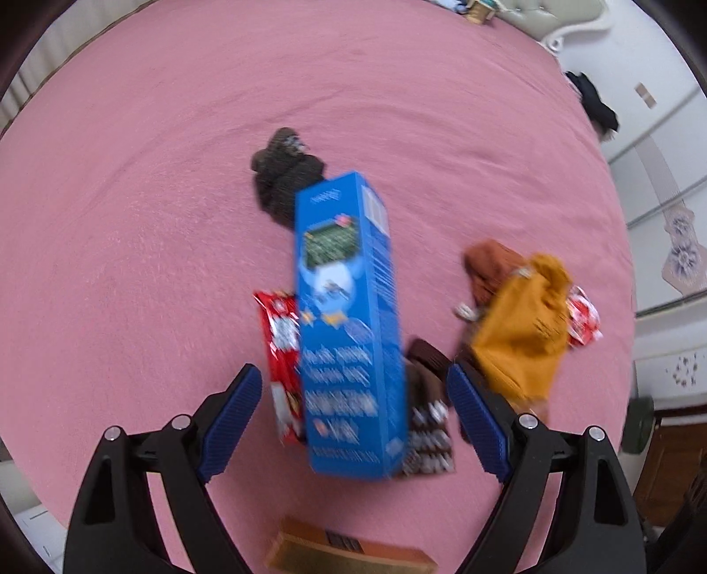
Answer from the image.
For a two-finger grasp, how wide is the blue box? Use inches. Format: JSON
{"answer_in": 2.0}
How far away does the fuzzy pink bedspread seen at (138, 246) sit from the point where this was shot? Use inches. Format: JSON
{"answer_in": 6.2}
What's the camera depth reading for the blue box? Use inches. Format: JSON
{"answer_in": 4.8}
